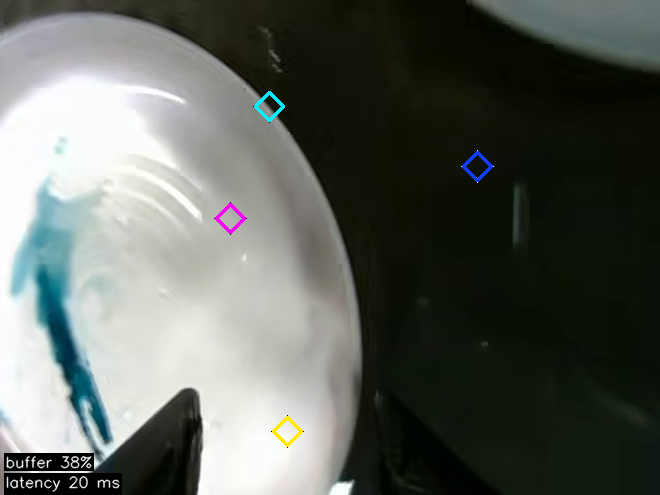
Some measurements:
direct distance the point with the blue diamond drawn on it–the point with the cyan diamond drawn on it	6 centimeters
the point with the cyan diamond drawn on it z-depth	13 centimeters
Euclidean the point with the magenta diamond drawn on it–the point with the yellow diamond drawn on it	7 centimeters
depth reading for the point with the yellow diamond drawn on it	13 centimeters
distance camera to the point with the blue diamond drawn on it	12 centimeters
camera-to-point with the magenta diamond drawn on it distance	13 centimeters
